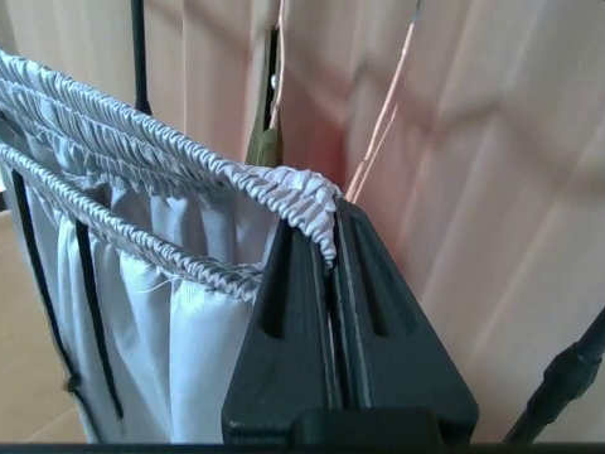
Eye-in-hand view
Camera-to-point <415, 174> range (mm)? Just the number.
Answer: 614
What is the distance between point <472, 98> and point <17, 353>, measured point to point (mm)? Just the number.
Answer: 1383
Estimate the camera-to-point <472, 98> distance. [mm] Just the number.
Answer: 527
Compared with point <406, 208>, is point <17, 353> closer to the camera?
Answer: no
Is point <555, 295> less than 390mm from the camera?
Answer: no
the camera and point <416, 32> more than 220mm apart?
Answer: yes
